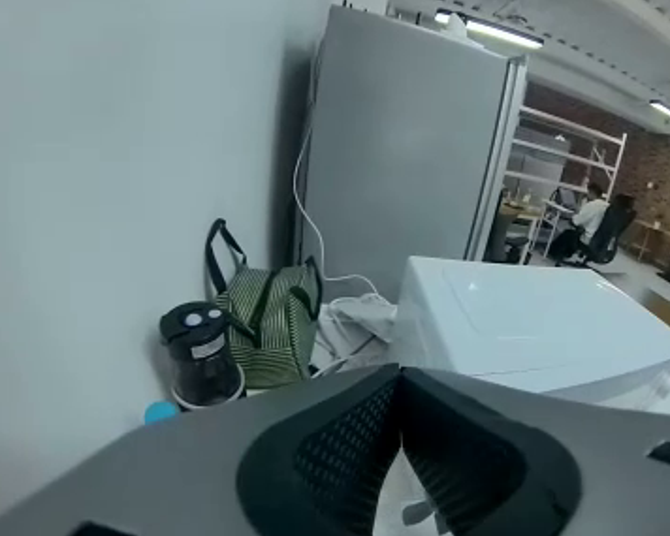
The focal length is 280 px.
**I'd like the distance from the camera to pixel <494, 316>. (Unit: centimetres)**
34.7

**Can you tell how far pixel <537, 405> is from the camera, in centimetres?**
6.4

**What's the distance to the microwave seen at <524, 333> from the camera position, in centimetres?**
31.6

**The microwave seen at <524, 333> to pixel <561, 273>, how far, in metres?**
0.234

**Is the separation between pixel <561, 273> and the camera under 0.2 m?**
No.

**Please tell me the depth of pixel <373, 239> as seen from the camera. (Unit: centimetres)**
80.8

